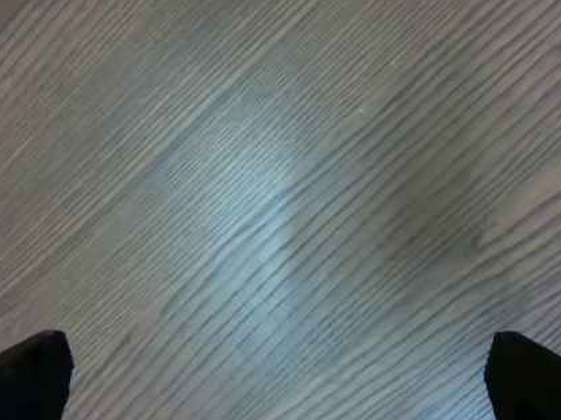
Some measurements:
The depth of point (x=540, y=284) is 31.1 cm.
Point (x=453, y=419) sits 32.2 cm from the camera.
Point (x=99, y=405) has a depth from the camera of 35.1 cm.
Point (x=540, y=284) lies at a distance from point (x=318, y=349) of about 16.3 cm.
